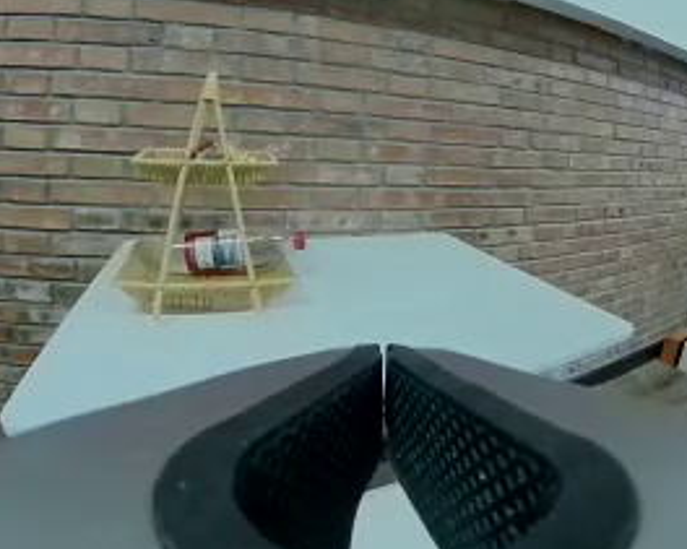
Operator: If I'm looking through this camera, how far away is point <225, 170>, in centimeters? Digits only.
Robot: 51.4
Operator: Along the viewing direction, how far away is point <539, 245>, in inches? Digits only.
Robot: 47.0
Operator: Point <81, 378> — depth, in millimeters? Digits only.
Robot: 400
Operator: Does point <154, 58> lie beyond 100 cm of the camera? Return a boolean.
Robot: False
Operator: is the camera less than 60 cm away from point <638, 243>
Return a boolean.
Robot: False
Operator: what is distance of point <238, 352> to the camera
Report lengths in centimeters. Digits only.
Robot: 49.4
